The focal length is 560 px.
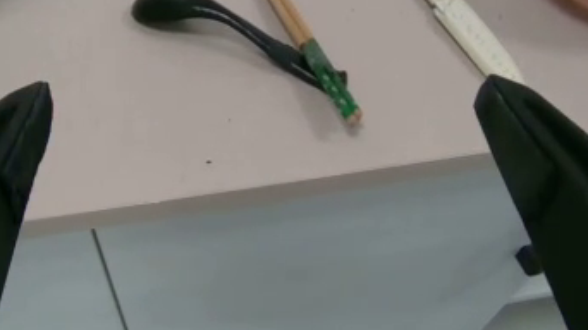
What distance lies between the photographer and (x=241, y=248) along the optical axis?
14.63 inches

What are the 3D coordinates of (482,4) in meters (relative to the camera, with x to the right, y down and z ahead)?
(0.141, -0.122, 0.436)

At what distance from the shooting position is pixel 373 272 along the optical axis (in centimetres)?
46.3

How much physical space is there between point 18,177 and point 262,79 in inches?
10.60

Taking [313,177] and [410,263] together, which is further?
[410,263]

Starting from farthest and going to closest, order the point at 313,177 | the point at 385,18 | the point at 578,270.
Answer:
1. the point at 385,18
2. the point at 313,177
3. the point at 578,270

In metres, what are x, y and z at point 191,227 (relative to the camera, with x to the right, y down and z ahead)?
(-0.062, 0.038, 0.333)

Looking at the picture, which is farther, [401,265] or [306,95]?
[401,265]

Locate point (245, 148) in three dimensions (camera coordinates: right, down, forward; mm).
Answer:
(-29, -9, 324)

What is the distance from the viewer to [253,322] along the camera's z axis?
1.597 ft

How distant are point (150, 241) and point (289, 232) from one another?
91 millimetres

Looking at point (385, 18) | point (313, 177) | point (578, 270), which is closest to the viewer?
point (578, 270)

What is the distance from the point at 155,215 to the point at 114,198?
0.024m

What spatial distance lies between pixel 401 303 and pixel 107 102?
1.115ft

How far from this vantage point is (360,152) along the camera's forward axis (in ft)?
1.086

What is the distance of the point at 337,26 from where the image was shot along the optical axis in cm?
40.3

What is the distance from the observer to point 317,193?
32.2 centimetres

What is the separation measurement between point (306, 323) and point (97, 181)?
0.943 ft

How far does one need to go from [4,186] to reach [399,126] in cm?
27.9

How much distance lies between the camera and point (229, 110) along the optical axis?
1.121 feet

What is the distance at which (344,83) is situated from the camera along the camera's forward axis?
0.358 m

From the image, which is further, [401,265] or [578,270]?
[401,265]

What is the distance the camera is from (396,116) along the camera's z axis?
0.352 meters
